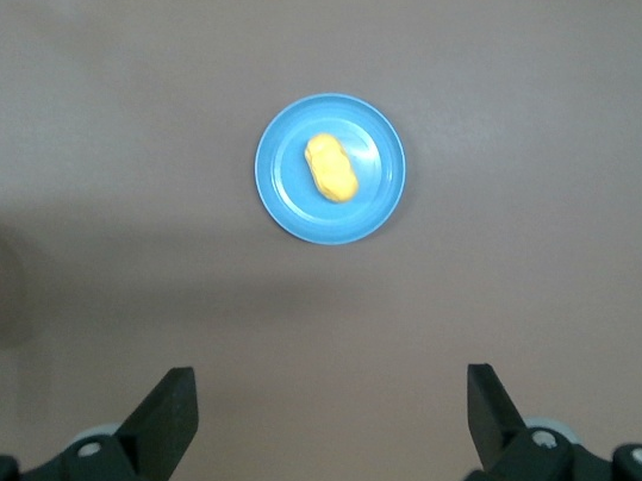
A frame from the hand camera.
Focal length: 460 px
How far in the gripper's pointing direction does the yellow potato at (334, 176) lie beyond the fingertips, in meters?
It's 0.417 meters.
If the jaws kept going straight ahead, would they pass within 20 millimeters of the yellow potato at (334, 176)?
no
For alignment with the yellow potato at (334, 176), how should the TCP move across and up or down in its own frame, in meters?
Move the gripper 0.020 meters to the left and 0.047 meters up.
